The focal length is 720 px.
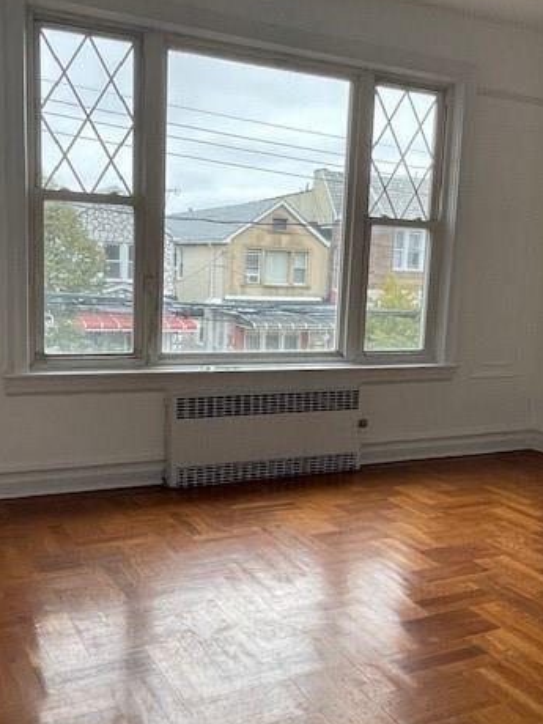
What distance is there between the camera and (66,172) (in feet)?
12.6

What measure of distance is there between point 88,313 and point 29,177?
772 millimetres

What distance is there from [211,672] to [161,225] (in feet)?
8.48

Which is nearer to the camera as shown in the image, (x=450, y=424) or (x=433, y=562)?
(x=433, y=562)

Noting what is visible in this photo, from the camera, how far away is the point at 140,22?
12.6ft

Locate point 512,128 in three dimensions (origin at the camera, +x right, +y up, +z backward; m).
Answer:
(1.65, 1.60, -5.07)

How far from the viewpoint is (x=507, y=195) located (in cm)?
512

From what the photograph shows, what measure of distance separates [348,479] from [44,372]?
1920 mm

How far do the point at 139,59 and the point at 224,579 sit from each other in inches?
110

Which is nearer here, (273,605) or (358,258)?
(273,605)

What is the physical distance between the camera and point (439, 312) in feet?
16.5

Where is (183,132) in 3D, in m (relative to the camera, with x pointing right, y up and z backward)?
(-0.50, 1.29, -4.12)

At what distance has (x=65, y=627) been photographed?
8.00 feet

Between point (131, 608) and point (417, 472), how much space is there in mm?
2518

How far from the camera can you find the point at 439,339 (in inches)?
198

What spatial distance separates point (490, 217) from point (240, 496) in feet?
8.67

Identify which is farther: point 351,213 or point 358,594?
point 351,213

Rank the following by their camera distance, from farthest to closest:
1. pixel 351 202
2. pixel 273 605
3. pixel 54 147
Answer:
pixel 351 202, pixel 54 147, pixel 273 605

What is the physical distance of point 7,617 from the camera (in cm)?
249

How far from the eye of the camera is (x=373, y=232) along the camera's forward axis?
4.76 meters

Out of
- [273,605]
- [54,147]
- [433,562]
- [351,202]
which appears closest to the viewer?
[273,605]

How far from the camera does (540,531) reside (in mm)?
3669

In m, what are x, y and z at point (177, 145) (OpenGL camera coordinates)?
(-0.54, 1.22, -4.12)
